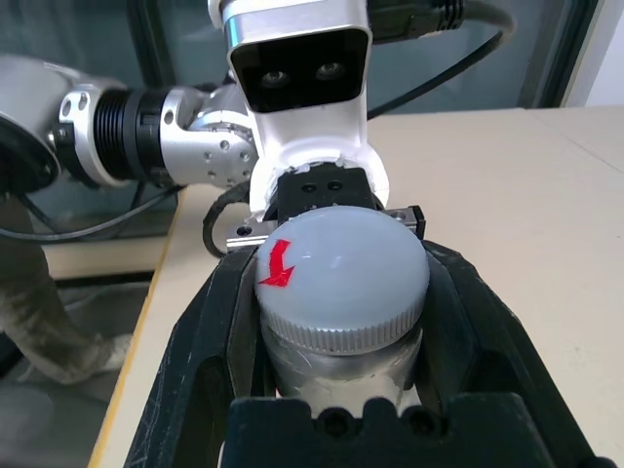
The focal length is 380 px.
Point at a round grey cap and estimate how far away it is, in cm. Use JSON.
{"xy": [343, 270], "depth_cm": 10.8}
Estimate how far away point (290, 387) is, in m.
0.11
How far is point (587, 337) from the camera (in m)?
0.32
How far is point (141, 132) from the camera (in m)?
0.24
